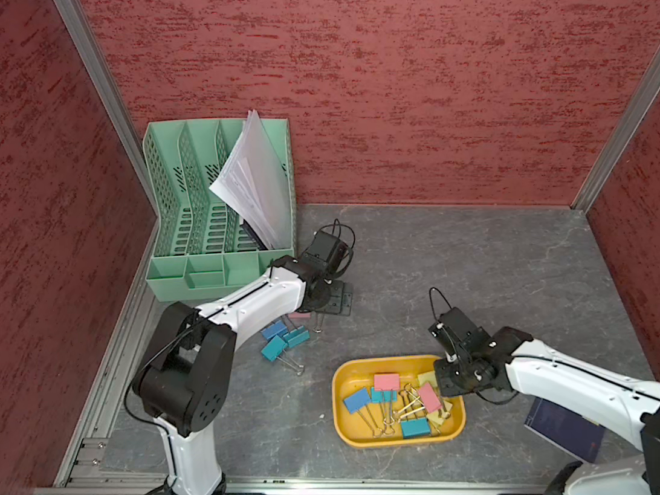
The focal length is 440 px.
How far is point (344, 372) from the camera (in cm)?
86.4
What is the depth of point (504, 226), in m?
1.198
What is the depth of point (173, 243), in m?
1.138
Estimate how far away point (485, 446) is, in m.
0.835
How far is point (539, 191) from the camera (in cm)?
123.0
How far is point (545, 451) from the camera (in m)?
0.830
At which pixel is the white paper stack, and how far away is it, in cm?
(255, 175), 95.0 cm
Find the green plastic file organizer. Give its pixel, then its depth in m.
(201, 239), 1.134 m
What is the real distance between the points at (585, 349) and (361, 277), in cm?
53.1
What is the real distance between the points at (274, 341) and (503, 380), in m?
0.508
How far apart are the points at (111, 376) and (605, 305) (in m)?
1.135
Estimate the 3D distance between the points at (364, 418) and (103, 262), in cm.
68.0
